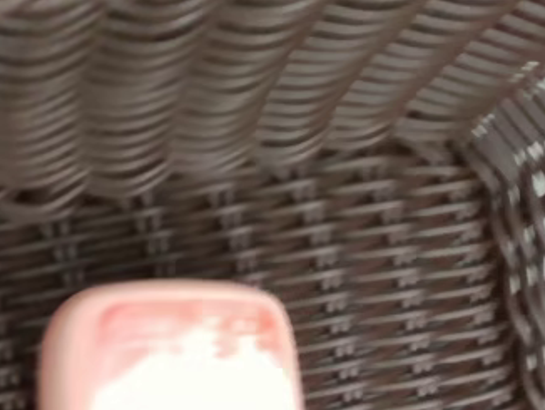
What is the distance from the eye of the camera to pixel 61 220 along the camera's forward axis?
22.3 centimetres

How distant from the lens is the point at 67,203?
8.77 inches

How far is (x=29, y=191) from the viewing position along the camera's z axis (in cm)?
21.9

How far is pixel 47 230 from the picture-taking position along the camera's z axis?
223mm

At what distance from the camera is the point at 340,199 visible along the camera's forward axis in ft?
0.817
